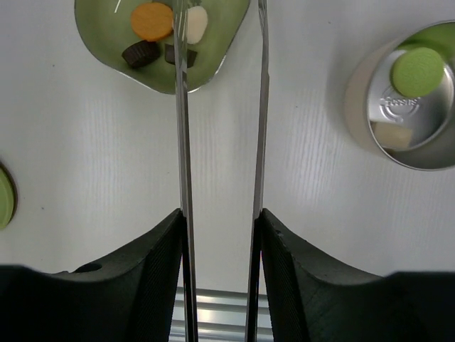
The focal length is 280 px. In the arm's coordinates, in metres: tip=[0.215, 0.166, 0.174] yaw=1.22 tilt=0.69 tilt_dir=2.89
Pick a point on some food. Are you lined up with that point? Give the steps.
Food: pixel (152, 19)
Spot straight below the gripper: (234, 165)
Gap right in the picture ≈ -0.077 m
Gap up in the picture ≈ 0.141 m
Picture right, in the arm's axes = (cos(yaw), sin(yaw)) = (cos(1.22), sin(1.22)) = (0.344, 0.939)
Picture up, in the arm's axes = (-sin(yaw), cos(yaw)) = (-0.939, 0.344)
Move = gap right · picture right + gap up · picture up = -0.077 · (0.344, 0.939) + 0.141 · (-0.939, 0.344) = (-0.159, -0.024) m
Target = tip + move = (0.215, 0.166) + (-0.159, -0.024) = (0.056, 0.142) m
Distance to move = √((-0.159)² + (-0.024)²) = 0.161 m
Lined up (within 0.02 m)? 0.161 ≥ 0.02, so no
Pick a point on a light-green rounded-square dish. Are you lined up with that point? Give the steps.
Light-green rounded-square dish: pixel (106, 33)
Spot straight below the gripper: (234, 165)
Gap right in the picture ≈ -0.124 m
Gap up in the picture ≈ 0.130 m
Picture right, in the arm's axes = (cos(yaw), sin(yaw)) = (cos(1.22), sin(1.22)) = (0.344, 0.939)
Picture up, in the arm's axes = (-sin(yaw), cos(yaw)) = (-0.939, 0.344)
Move = gap right · picture right + gap up · picture up = -0.124 · (0.344, 0.939) + 0.130 · (-0.939, 0.344) = (-0.165, -0.072) m
Target = tip + move = (0.215, 0.166) + (-0.165, -0.072) = (0.050, 0.094) m
Distance to move = √((-0.165)² + (-0.072)²) = 0.180 m
Lined up (within 0.02 m)? 0.180 ≥ 0.02, so no
